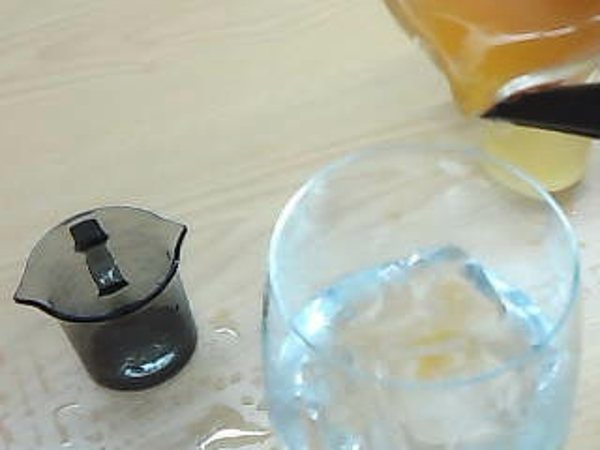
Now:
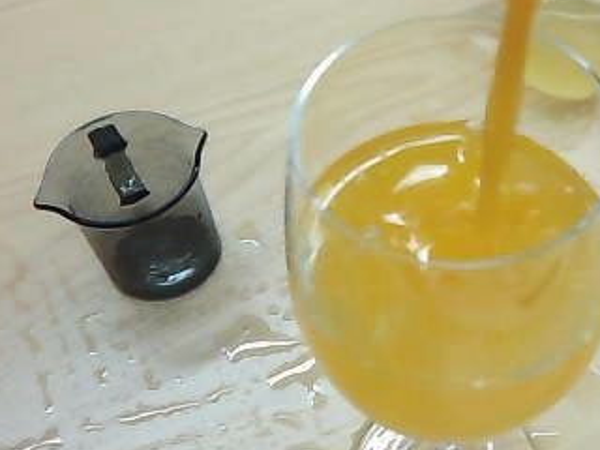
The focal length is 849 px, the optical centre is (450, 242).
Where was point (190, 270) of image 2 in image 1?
[165, 360]
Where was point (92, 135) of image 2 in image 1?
[74, 230]
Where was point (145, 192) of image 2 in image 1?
[123, 282]
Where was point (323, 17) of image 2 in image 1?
[302, 110]
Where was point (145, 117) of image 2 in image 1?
[127, 212]
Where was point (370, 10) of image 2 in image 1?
[347, 104]
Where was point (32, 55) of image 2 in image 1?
[17, 145]
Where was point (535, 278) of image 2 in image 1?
moved
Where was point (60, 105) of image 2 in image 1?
[43, 195]
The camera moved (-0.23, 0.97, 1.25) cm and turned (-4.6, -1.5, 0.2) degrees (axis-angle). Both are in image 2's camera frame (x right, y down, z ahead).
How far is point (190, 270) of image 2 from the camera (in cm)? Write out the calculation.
Same point in image 1: (165, 360)
Lens distortion: small
Corrected for the turn = (165, 360) rotated by (4.6, 1.5, -0.2) degrees = (192, 291)
Shift in y = 291 − 270 = 21 px
Pixels from centre = 291 − 242 = 49 px
Depth = (focal length × move down − pixels from centre × move ahead) / shift = (849 × 0.97 − 49 × 1.25) / 21 = (823.53 − 61.25) / 21 = 762.28 / 21 = 36.3 cm
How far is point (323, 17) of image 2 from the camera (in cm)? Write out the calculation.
Same point in image 1: (302, 110)
Lens distortion: small
Corrected for the turn = (302, 110) rotated by (4.6, 1.5, -0.2) degrees = (322, 40)
Shift in y = 40 − 17 = 23 px
Pixels from centre = 40 − 242 = -202 px
Depth = (focal length × move down − pixels from centre × move ahead) / shift = (849 × 0.97 − (-202) × 1.25) / 23 = (823.53 − (-252.5)) / 23 = 1076.03 / 23 = 46.8 cm
